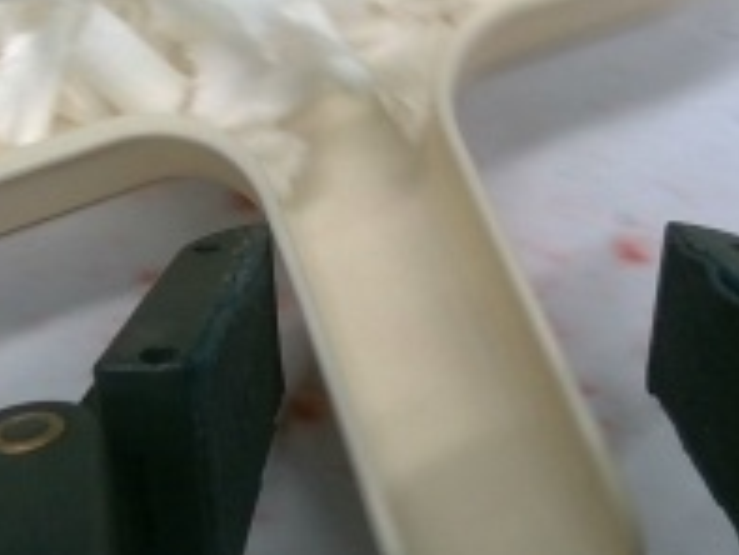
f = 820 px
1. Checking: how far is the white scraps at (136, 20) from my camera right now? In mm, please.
111mm
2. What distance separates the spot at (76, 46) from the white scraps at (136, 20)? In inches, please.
0.3in
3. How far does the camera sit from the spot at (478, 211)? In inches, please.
4.2in
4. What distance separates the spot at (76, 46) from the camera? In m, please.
0.109m
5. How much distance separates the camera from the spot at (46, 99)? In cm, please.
10.8cm
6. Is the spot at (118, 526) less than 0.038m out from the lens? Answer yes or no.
no
